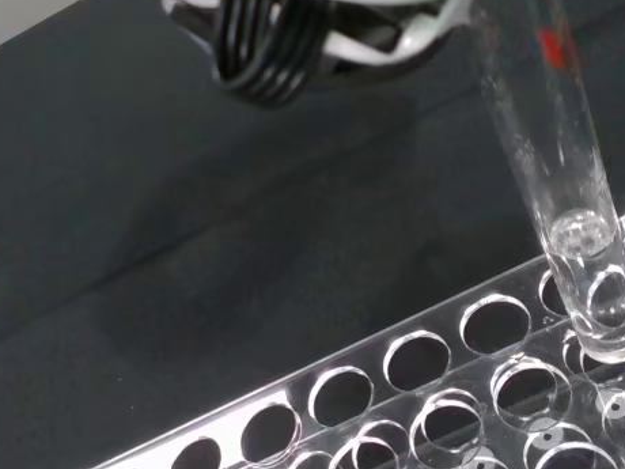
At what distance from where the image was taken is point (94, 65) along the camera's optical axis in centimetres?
58.3

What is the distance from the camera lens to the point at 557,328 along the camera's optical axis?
0.733 feet

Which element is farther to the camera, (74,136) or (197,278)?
(74,136)

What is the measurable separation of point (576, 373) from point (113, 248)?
0.281 meters

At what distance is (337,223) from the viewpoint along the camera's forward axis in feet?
1.262

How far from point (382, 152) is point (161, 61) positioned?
21.2 centimetres

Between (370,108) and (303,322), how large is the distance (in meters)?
0.131

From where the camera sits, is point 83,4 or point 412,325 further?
point 83,4

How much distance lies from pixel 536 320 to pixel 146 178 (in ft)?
0.966

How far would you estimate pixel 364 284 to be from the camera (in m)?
0.355

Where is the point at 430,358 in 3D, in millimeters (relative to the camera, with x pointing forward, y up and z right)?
(300, -45, 42)

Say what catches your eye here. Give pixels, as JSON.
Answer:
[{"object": "rack", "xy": [390, 453]}, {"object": "test tube", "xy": [556, 154]}]

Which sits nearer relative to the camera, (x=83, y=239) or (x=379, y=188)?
(x=379, y=188)

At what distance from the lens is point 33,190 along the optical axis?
510 millimetres

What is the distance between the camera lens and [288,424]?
0.245 m

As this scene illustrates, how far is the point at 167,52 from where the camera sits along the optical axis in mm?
553

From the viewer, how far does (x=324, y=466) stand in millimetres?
227

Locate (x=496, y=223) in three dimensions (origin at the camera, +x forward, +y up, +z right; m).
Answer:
(0.347, 0.005, 0.077)
